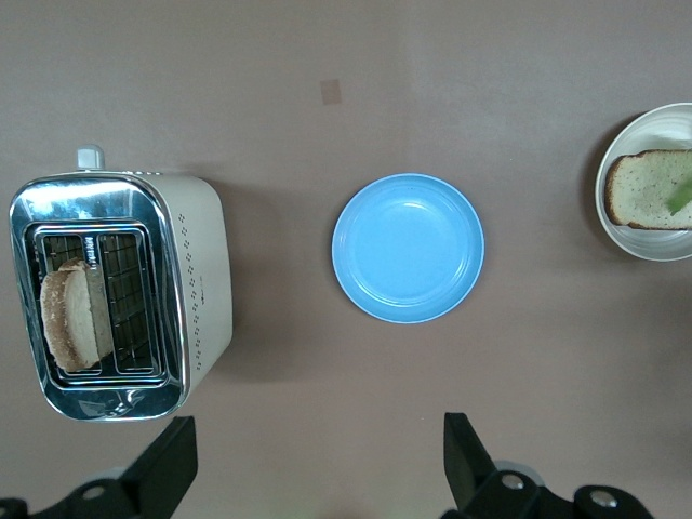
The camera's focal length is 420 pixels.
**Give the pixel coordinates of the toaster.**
(200, 270)

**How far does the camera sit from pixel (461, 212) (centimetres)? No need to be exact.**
55

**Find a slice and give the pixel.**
(67, 314)

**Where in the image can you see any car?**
Not in this picture.

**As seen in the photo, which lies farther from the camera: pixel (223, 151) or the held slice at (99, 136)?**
Not in frame.

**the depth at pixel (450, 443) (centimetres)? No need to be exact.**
14

